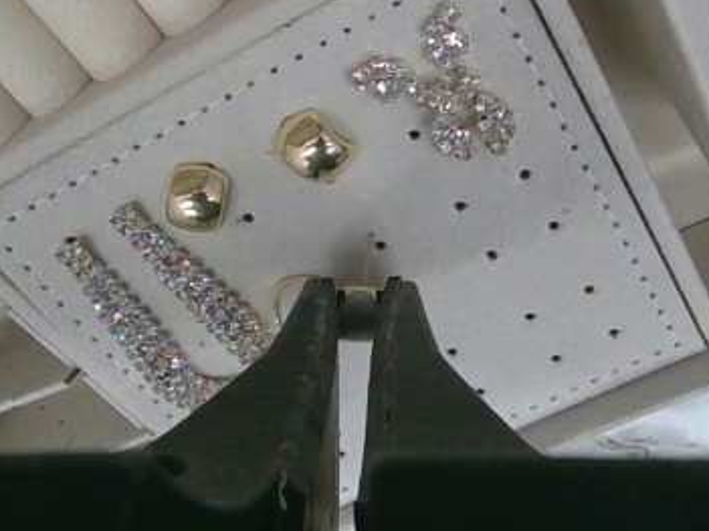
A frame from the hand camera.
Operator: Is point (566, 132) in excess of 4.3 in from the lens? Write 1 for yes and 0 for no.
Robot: 1
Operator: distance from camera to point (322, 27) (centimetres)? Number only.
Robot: 12.9
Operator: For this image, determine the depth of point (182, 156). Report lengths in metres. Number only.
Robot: 0.143
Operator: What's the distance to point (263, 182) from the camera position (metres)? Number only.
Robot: 0.146
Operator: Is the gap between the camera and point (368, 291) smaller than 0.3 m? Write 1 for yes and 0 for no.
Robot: 1
